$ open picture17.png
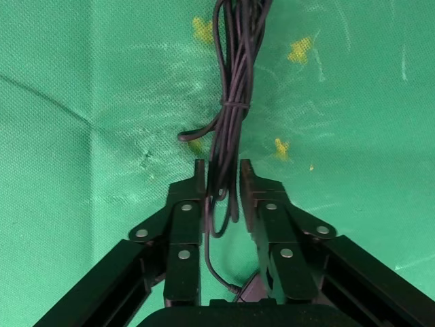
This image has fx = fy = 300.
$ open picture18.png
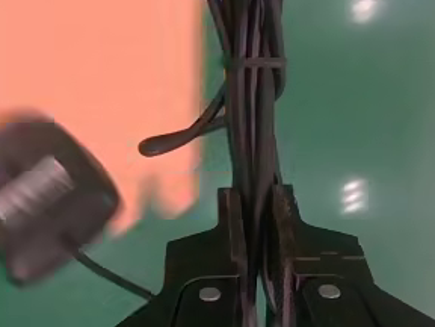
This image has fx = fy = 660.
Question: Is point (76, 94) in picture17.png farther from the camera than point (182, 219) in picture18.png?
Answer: no

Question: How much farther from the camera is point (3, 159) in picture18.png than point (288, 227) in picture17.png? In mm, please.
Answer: 365 mm

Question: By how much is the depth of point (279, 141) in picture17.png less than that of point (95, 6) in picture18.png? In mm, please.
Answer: 331 mm

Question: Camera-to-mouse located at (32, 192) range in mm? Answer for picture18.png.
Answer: 462 mm

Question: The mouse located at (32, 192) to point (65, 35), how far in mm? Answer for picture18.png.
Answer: 125 mm

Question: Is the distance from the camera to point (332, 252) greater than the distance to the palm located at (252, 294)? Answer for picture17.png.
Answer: no

